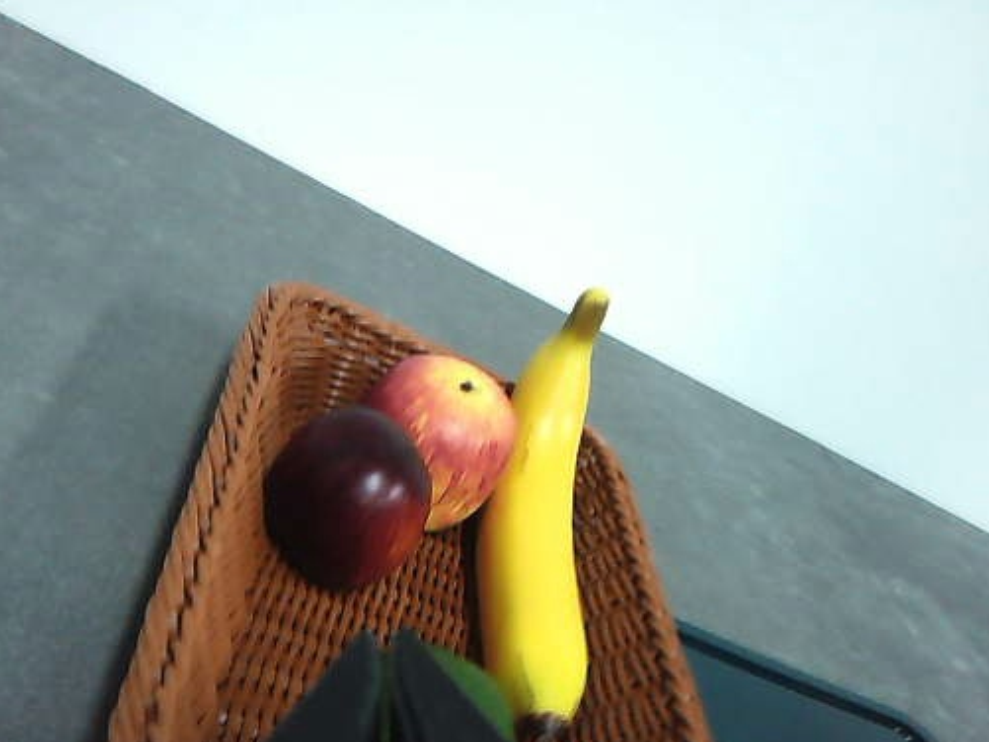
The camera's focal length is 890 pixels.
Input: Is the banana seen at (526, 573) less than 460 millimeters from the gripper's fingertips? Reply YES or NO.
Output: YES
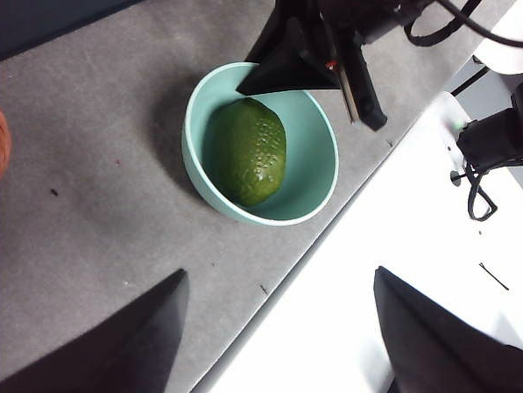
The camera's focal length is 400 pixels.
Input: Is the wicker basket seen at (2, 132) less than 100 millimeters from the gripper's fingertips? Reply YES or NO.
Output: NO
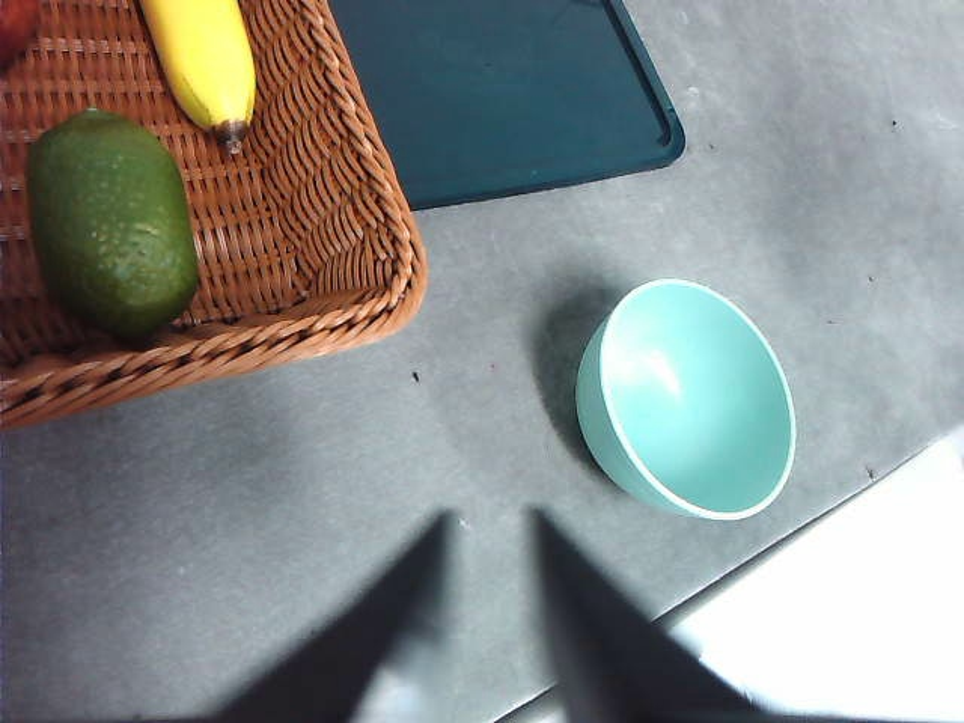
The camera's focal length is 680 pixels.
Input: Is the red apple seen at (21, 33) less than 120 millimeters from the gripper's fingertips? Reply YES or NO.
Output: NO
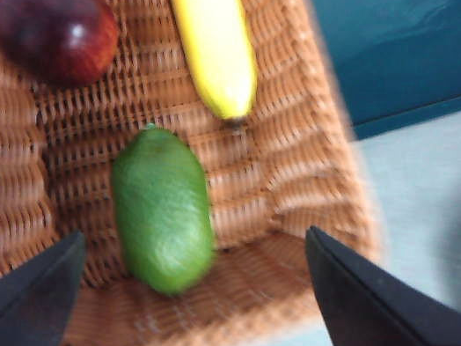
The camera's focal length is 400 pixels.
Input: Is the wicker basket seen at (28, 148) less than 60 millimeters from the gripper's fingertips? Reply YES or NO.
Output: NO
